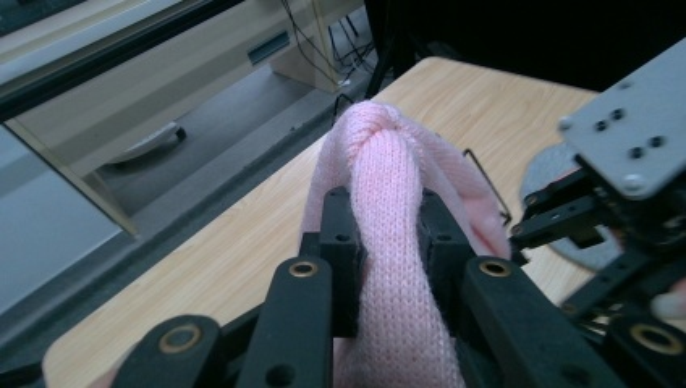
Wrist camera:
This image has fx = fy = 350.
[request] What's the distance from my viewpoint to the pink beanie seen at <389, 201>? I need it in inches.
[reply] About 3 inches.
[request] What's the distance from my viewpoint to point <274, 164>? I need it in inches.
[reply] About 61 inches.
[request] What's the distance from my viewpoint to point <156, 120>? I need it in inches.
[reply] About 51 inches.
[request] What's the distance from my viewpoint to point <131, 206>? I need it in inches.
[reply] About 61 inches.
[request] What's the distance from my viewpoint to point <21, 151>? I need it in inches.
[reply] About 41 inches.
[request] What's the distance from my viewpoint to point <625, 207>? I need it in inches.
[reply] About 6 inches.
